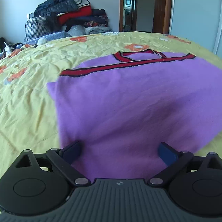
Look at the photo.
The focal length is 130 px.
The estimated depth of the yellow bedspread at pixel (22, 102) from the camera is 21.6 cm.
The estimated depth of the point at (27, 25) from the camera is 122.6 cm.
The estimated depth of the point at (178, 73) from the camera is 26.0 cm.
